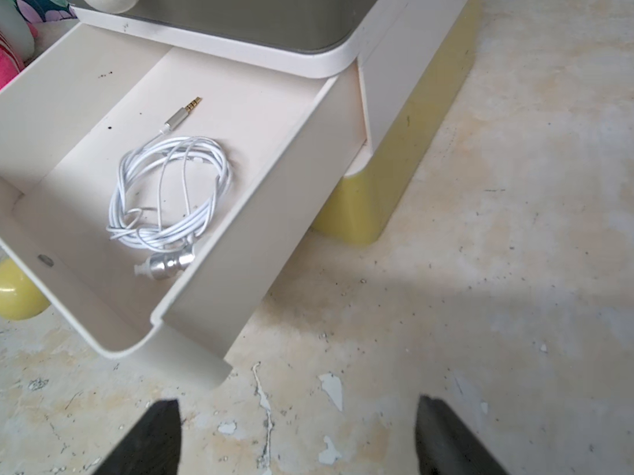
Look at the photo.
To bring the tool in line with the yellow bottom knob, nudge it left.
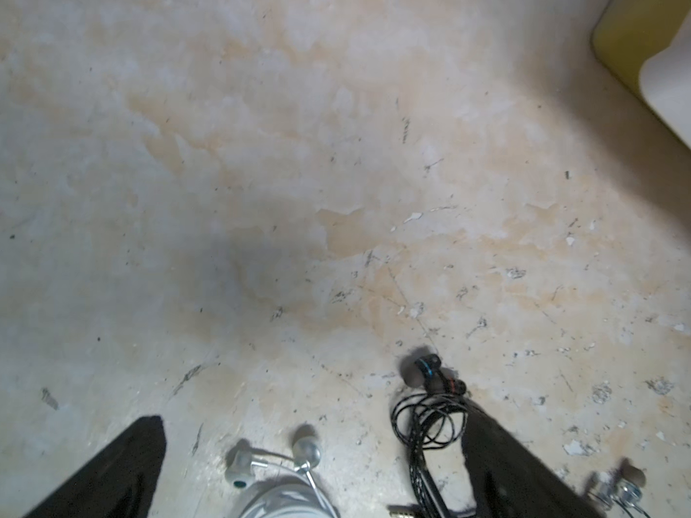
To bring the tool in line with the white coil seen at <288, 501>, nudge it left.
